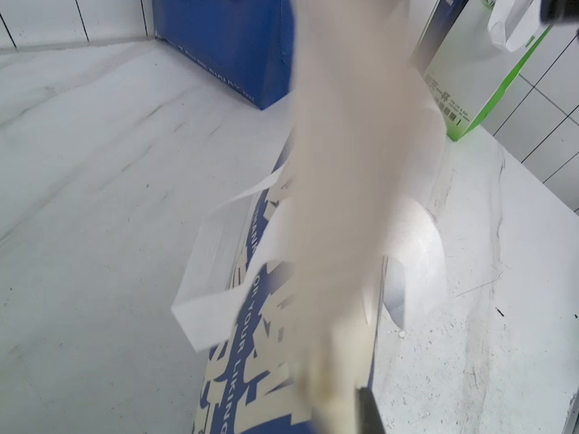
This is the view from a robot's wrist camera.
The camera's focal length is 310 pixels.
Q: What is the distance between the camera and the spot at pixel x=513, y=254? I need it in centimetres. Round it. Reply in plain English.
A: The z-distance from the camera to the spot at pixel x=513, y=254 is 42 centimetres.
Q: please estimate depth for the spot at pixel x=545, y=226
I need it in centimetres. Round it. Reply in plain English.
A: The spot at pixel x=545, y=226 is at a depth of 47 centimetres.
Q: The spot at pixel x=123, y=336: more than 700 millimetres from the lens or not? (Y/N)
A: N
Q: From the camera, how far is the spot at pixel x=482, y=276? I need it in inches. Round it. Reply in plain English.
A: Looking through the camera, the spot at pixel x=482, y=276 is about 15 inches away.
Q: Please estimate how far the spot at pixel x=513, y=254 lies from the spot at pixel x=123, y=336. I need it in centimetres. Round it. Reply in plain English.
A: distance from the spot at pixel x=513, y=254 to the spot at pixel x=123, y=336 is roughly 48 centimetres
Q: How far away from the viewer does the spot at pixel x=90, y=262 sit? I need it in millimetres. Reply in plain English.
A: Measured from the camera, the spot at pixel x=90, y=262 is 303 millimetres away.
